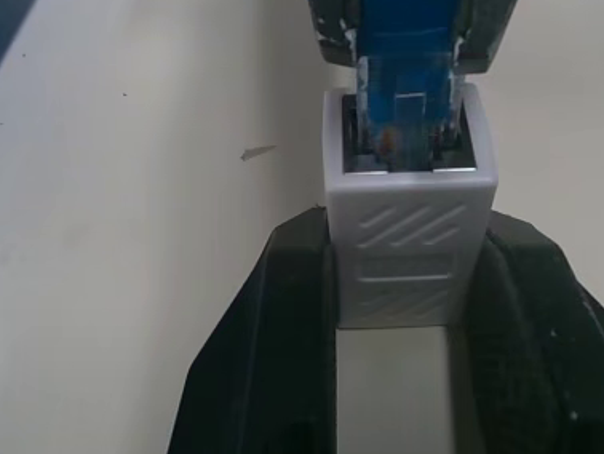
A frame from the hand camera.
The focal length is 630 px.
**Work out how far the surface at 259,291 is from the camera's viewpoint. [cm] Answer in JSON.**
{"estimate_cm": 7.3}

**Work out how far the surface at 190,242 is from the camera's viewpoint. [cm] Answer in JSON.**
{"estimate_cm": 11.0}

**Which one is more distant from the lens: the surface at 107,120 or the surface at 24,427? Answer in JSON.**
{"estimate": "surface at 107,120"}

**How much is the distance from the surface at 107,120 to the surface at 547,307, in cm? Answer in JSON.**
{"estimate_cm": 9.5}

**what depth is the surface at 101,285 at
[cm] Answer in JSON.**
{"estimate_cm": 10.7}

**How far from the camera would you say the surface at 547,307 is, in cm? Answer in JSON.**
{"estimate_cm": 6.8}

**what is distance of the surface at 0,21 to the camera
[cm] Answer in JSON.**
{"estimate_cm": 15.3}

